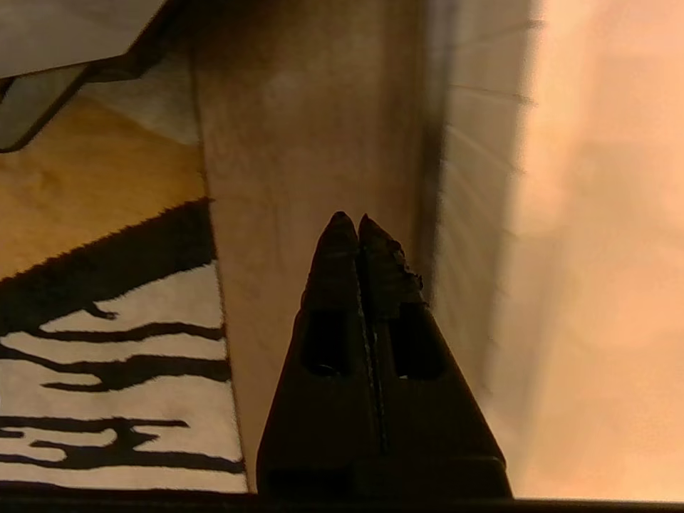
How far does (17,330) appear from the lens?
0.648 metres

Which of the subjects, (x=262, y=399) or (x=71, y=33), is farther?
(x=262, y=399)

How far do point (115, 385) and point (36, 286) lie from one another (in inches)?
7.27

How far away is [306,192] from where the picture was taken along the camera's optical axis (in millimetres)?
565

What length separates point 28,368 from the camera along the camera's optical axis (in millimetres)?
671

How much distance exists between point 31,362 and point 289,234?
1.487 feet

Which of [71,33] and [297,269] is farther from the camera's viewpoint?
[297,269]

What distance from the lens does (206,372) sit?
0.663 metres

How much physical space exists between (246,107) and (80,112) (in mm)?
205

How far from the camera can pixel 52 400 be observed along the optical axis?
69.1 centimetres

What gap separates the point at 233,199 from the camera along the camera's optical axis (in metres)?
0.570

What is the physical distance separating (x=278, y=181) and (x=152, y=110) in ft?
0.558

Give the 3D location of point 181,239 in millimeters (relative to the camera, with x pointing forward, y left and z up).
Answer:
(590, 210, 22)

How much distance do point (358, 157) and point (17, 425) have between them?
2.276 feet

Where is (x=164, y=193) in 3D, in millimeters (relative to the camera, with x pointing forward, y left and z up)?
(569, 224, 80)

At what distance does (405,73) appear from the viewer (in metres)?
0.510

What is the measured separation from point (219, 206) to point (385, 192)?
0.677 feet

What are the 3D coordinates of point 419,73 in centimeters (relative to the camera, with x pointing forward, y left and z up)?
(51.0, -8.3, 20.0)

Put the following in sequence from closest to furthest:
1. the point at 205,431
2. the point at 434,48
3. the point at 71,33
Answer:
the point at 71,33
the point at 434,48
the point at 205,431

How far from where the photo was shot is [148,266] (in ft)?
1.984

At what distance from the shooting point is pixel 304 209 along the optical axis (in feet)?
1.884

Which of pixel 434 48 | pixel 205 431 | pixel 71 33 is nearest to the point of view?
pixel 71 33
